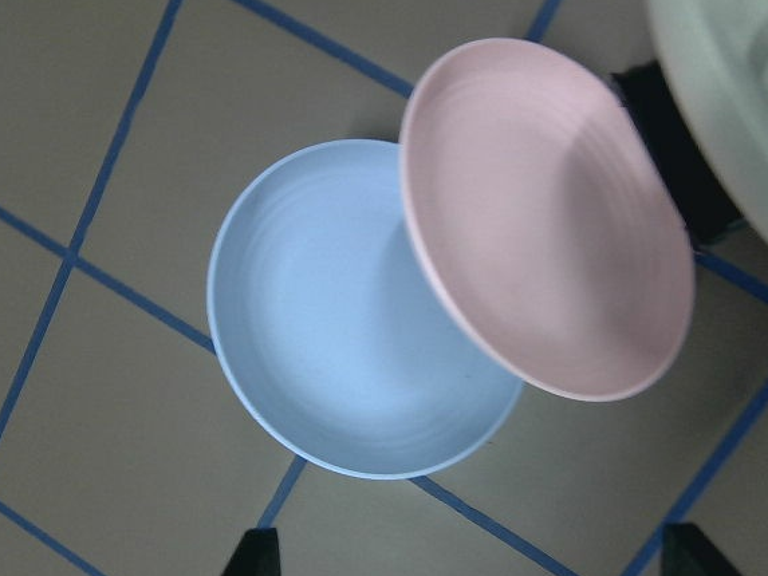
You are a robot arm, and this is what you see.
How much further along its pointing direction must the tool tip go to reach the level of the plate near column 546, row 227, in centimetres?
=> 19.6 cm
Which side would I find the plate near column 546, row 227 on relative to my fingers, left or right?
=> right
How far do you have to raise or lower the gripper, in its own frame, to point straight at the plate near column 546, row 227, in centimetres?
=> 8.5 cm up
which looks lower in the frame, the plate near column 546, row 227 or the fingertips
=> the fingertips
